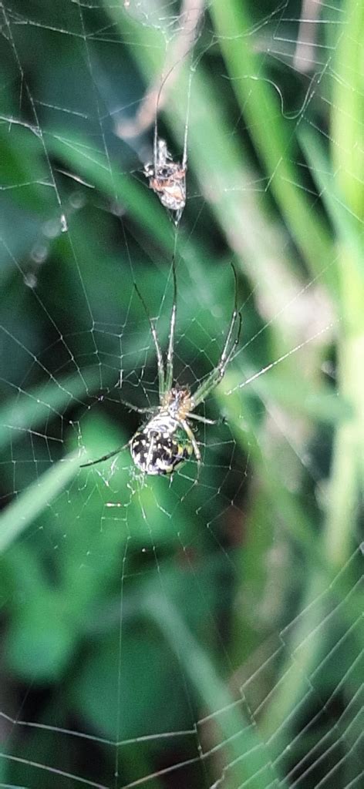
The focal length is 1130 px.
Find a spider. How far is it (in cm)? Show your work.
Pixel: (174, 403)
Endpoints: (147, 472), (231, 264)
Apparent size = √((231 − 147)² + (472 − 264)²) = 224 px
Physical size ≈ 2.0 cm
Distance = focal length × physical size / apparent size = 1130 × 2.0 / 224 = 10.1 cm
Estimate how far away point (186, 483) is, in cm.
10.0
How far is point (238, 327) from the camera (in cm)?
9.8
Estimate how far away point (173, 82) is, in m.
0.090
